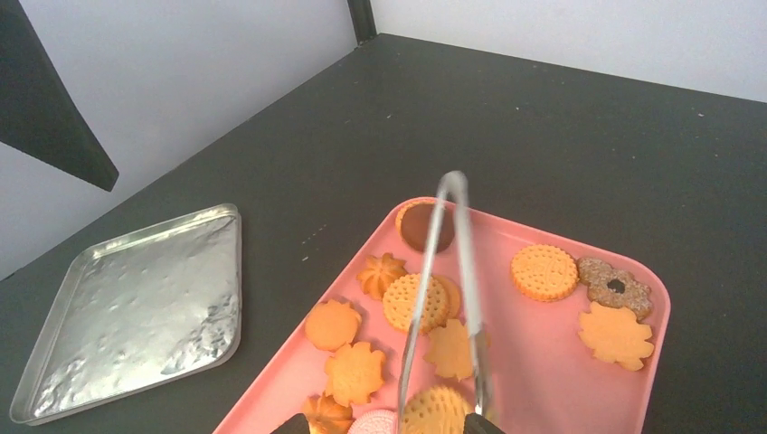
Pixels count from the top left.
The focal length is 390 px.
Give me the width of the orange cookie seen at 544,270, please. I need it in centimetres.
Roughly 4.6 cm.
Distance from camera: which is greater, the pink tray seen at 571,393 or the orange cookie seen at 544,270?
The orange cookie.
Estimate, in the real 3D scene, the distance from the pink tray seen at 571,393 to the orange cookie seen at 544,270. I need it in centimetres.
Roughly 8.5 cm.
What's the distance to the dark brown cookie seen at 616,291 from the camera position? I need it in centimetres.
Roughly 26.9 cm.
